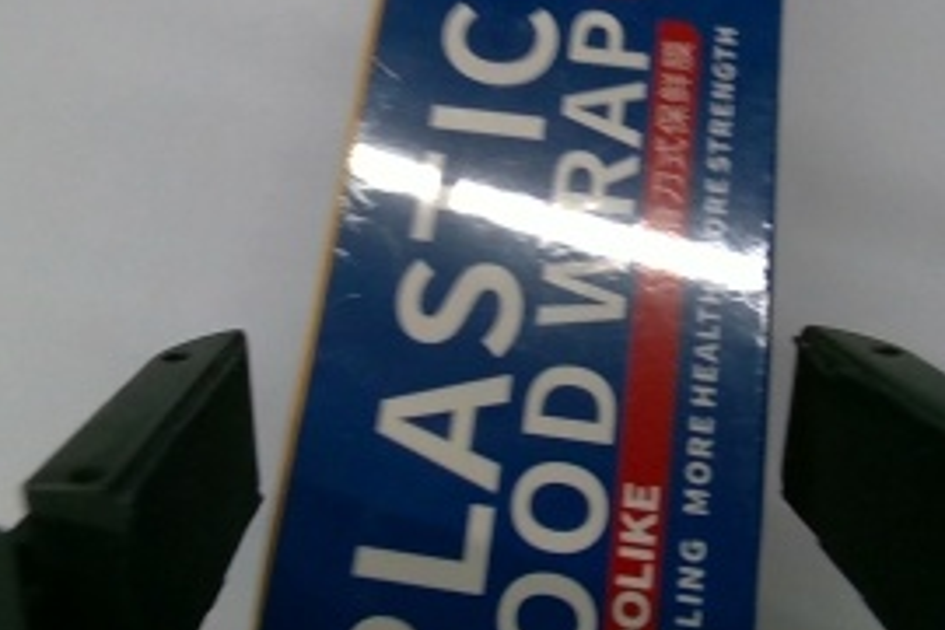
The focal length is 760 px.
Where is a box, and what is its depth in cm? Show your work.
Position in the image: (512, 589)
Opposite edges: (324, 310), (768, 334)
Size in the image = sqrt((768 - 324)^2 + (334 - 310)^2) = 445 px
Real size: about 4.9 cm
Distance from the camera = focal length * real size / size in the image = 760 * 4.9 / 445 = 8.4 cm
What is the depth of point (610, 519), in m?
0.078
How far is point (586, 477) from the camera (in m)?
0.079
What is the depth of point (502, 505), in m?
0.079
